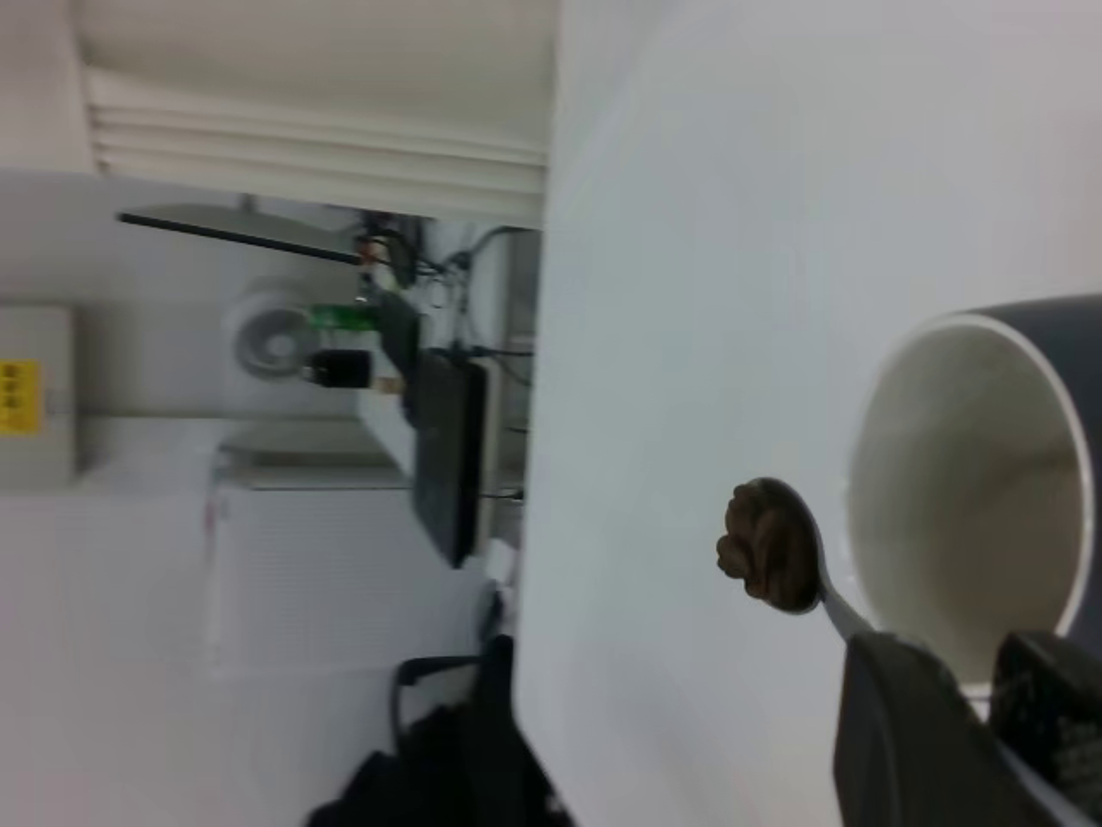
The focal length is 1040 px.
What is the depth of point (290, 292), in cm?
273.8
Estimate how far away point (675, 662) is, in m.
0.566
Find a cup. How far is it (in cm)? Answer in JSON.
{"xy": [977, 452], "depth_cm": 23.7}
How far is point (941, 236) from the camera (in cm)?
36.0
